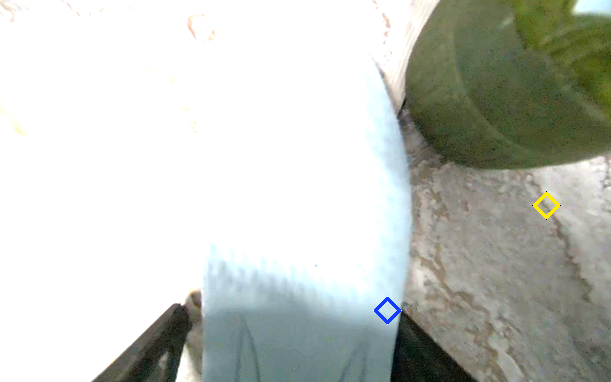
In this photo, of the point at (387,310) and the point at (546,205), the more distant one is the point at (546,205).
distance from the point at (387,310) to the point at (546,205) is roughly 0.09 meters
